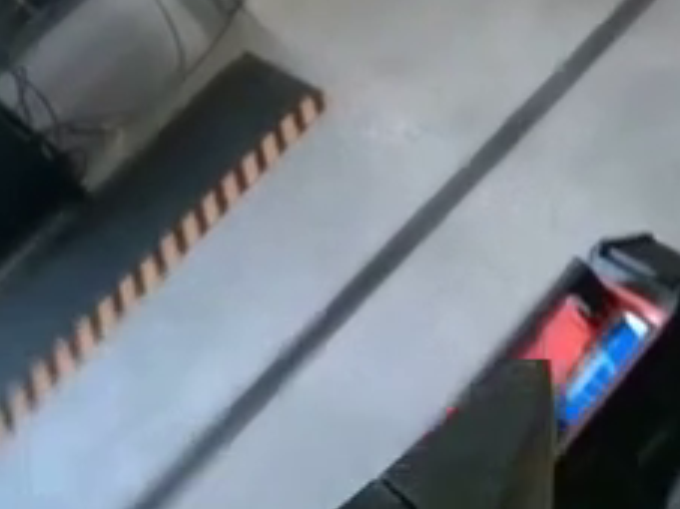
How far into the scene is the spot at (205, 37), counting from the camera? Roughly is fine. Say it as you would aloud.
Three hundred one centimetres.
How far into the scene is the spot at (663, 19), counting from the camera? Roughly is fine. Say it as you would aloud.
One hundred ninety-three centimetres.
How far into the scene is the spot at (202, 270), counting from the camera? Roughly is fine. Say it as you would aloud.
Two hundred thirty-two centimetres.
How far into the scene is the spot at (618, 474), counting from the camera? Roughly is fine. Say it as you would aloud.
One hundred five centimetres.
